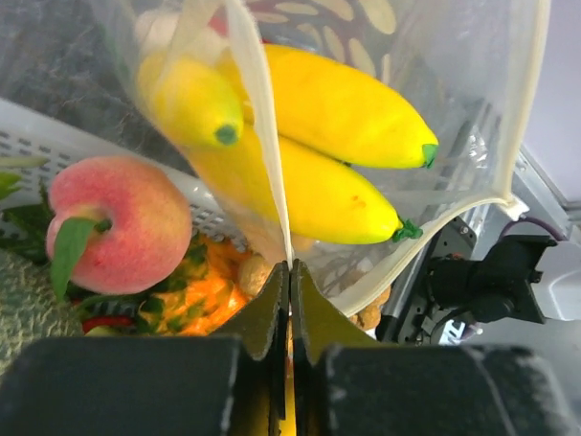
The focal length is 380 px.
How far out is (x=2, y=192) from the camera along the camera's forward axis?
0.258 metres

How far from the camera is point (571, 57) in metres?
0.479

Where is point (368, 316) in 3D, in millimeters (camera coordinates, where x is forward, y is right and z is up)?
(277, 58, -73)

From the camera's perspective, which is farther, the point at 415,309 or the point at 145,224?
the point at 415,309

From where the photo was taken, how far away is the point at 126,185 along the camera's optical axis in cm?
18.1

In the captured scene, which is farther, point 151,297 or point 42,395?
point 151,297

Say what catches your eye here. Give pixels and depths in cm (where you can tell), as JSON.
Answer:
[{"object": "zipper strip", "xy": [262, 126]}, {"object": "bananas", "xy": [337, 116], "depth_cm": 14.9}]

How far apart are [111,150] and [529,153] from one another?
2.179ft

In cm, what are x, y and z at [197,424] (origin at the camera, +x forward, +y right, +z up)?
(3.1, -0.8, -1.7)

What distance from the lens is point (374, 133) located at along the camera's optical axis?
14.7 cm

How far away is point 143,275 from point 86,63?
0.751 ft

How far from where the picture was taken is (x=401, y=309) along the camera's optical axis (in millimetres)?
466

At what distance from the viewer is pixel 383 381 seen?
0.032 m

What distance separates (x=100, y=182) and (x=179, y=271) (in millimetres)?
87

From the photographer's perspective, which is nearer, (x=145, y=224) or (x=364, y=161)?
(x=364, y=161)

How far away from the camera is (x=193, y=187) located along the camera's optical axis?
248mm

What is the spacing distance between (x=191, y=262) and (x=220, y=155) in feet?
0.394

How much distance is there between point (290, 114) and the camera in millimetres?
155
